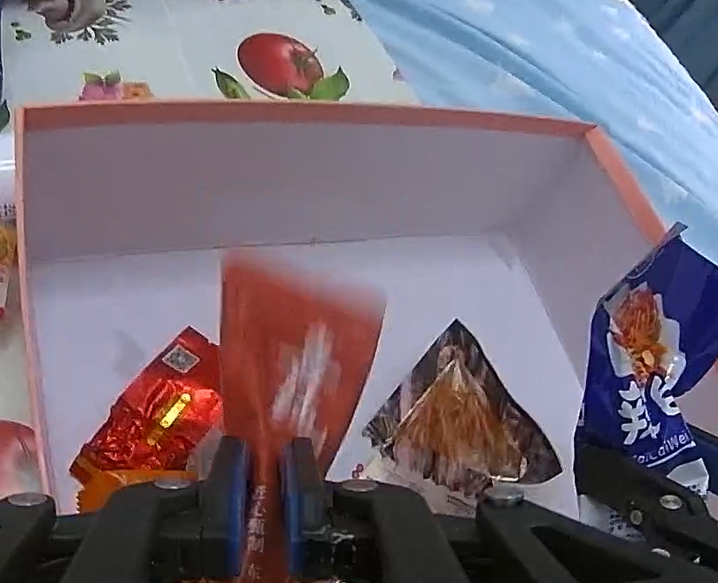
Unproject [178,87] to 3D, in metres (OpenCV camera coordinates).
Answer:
(-0.121, -0.142, 0.429)

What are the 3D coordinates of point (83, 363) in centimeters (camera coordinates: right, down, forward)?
(-13.8, 3.6, 31.3)

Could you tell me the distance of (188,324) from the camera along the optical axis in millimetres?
347

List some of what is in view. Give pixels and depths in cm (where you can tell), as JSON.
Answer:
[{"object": "pink-rimmed open box", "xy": [304, 114], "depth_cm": 30.8}, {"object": "flat red snack packet", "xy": [304, 353], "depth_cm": 17.2}, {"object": "fruit-print sheet", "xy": [181, 45], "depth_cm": 45.2}, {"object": "blue-and-white snack bag", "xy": [658, 345], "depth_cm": 23.8}, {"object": "red foil pack", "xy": [153, 425], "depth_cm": 29.9}, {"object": "clear triangular snack", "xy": [453, 414]}]

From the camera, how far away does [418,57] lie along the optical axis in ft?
1.794

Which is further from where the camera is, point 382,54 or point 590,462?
point 382,54

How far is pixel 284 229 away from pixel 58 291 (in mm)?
134

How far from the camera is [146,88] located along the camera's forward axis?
0.418 meters

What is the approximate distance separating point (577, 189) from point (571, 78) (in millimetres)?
291

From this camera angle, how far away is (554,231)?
0.438 m

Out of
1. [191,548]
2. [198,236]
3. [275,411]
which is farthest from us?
[198,236]

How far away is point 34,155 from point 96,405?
0.126 metres

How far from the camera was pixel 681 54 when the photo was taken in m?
2.070

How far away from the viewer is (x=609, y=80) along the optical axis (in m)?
0.690

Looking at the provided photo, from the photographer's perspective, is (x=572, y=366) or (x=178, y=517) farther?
(x=572, y=366)

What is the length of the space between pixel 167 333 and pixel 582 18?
67.9 cm

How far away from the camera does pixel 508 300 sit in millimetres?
445

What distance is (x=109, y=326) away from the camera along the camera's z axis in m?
0.328
